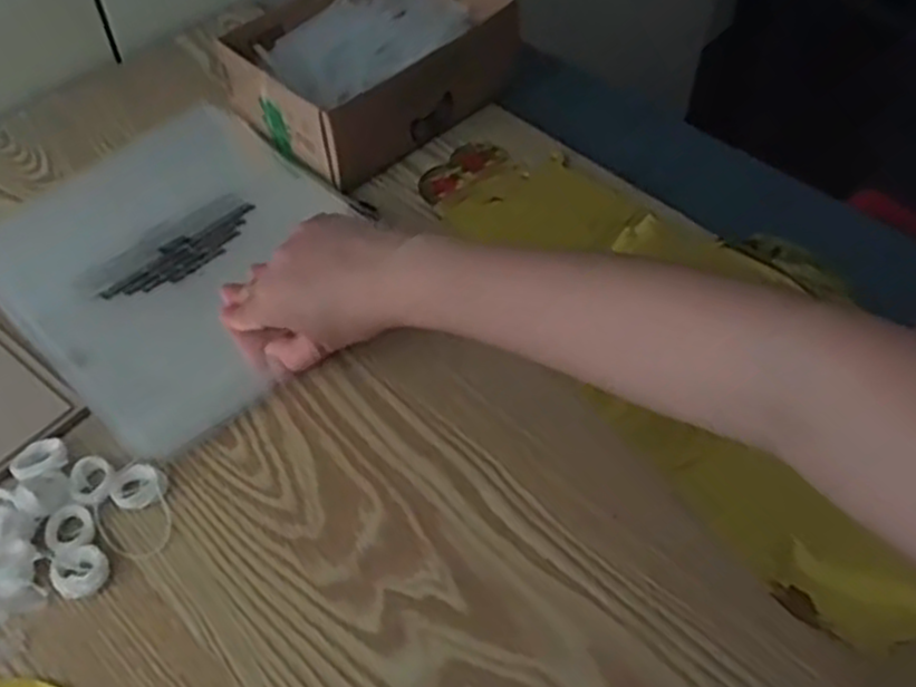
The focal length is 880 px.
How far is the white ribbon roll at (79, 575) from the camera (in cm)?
44.1
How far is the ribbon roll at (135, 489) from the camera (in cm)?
46.8
